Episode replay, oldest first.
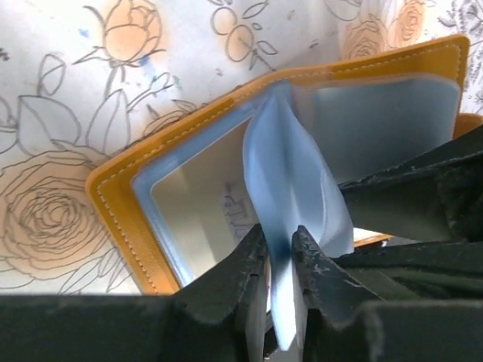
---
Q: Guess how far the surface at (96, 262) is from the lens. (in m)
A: Around 0.135 m.
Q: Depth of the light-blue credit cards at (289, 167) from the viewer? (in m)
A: 0.144 m from the camera.
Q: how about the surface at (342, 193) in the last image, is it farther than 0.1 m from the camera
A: Yes.
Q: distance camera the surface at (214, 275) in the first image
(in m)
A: Approximately 0.096 m.
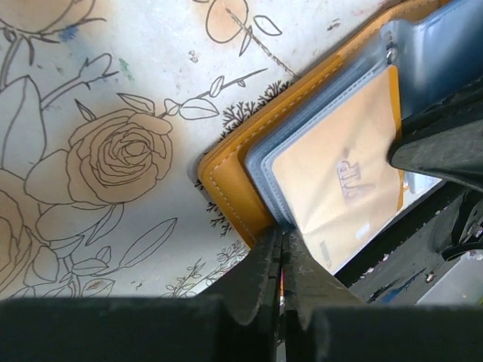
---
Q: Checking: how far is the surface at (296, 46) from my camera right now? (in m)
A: Approximately 0.113 m.
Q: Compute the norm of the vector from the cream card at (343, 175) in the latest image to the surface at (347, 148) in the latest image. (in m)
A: Best guess: 0.012 m.
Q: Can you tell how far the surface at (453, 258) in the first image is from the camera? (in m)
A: 0.115 m, roughly.
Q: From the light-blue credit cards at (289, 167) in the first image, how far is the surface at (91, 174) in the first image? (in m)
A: Estimated: 0.066 m.
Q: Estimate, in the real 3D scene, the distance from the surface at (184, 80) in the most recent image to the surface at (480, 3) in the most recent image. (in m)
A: Best guess: 0.108 m.
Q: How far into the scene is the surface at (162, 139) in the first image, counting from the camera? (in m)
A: 0.131 m, roughly.
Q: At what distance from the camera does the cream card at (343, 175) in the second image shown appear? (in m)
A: It's 0.140 m away.
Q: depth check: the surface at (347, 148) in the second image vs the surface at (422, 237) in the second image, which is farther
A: The farther one is the surface at (422, 237) in the second image.
